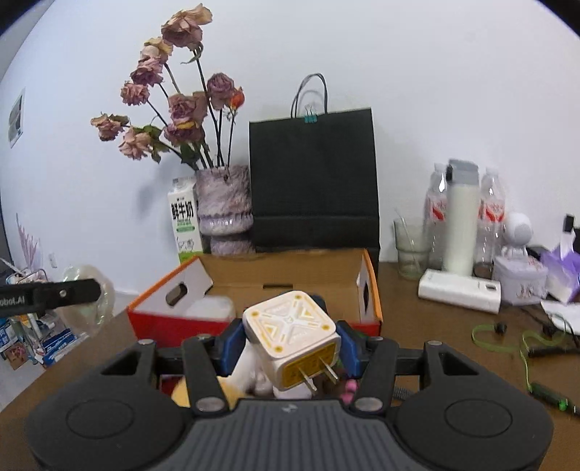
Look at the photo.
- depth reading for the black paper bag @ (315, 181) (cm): 50.4
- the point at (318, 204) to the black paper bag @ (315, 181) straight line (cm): 4.4
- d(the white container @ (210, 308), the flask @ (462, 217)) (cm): 44.7
